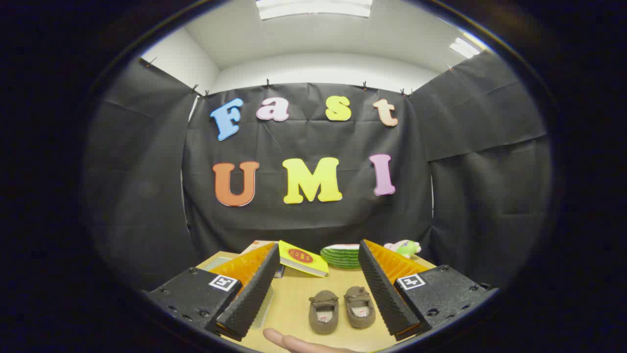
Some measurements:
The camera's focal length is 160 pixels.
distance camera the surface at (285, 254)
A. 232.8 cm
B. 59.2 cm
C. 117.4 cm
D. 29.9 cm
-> B.
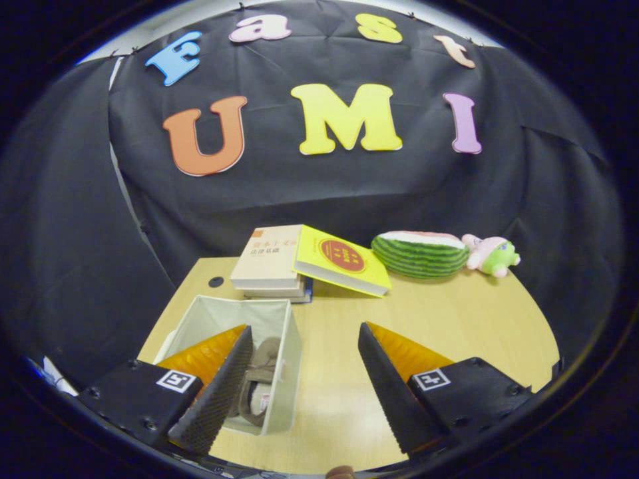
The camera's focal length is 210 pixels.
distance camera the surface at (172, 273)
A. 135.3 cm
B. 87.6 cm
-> B.
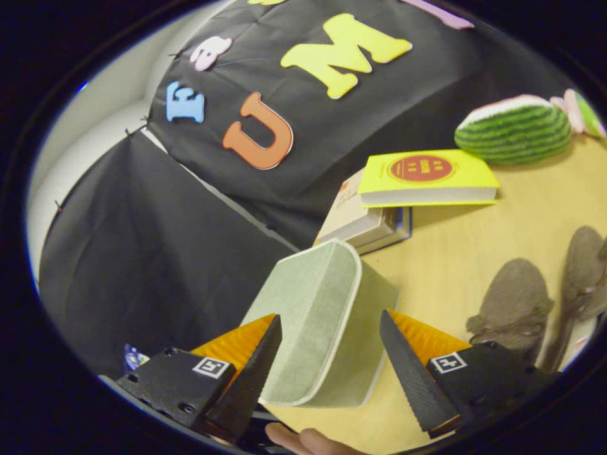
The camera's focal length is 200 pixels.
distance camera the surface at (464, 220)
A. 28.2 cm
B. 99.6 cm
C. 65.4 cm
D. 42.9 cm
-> A.
